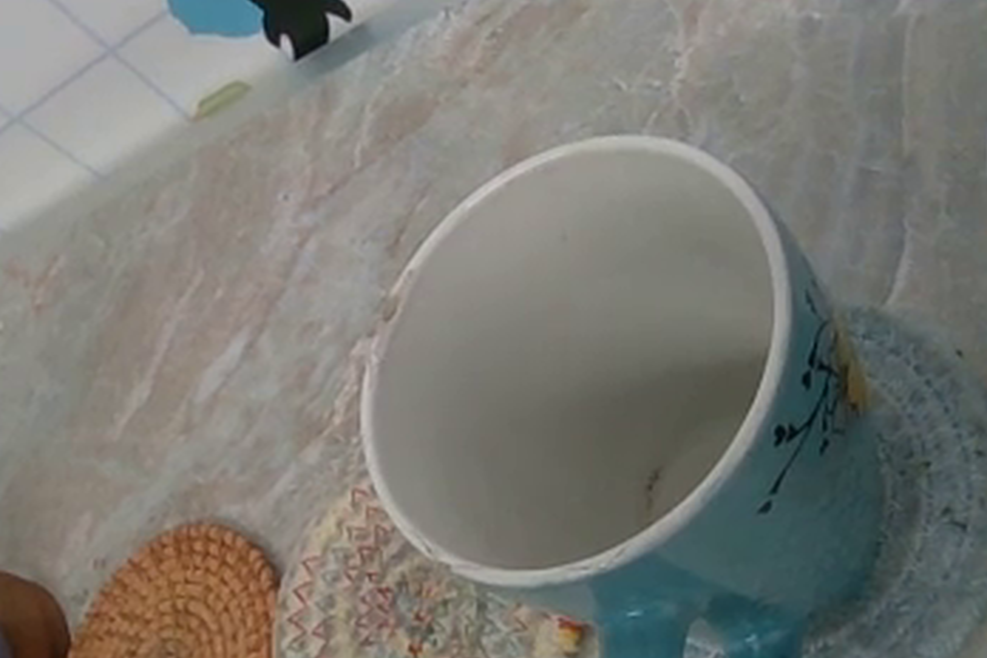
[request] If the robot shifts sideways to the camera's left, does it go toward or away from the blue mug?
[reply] away from
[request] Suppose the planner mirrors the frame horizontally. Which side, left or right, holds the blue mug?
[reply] left
